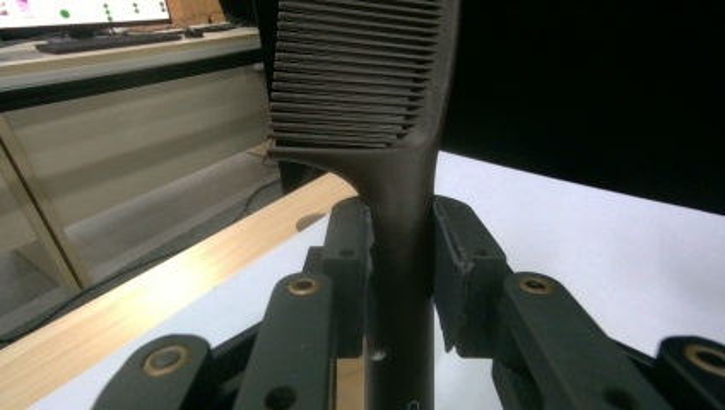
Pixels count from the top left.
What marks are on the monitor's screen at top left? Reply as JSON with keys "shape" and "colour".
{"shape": "dots", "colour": "green"}
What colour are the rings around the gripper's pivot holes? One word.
Gold
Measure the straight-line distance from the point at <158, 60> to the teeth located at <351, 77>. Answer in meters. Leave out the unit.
1.095
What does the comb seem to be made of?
The comb seems to be made of plastic.
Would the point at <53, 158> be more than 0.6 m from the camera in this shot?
Yes
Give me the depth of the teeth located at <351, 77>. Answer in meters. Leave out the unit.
0.088
